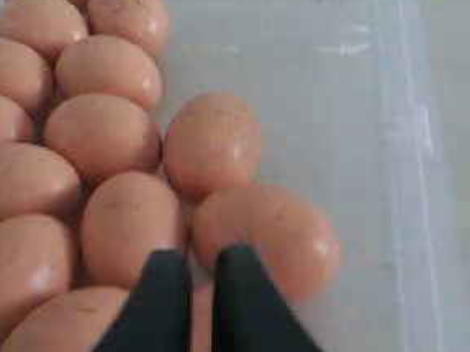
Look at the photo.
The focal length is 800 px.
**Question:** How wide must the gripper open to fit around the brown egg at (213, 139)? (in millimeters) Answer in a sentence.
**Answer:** The real width of the brown egg at (213, 139) is roughly 42 millimeters.

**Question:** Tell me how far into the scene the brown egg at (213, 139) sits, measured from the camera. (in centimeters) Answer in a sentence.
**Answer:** From the lens, the brown egg at (213, 139) is about 34 centimeters away.

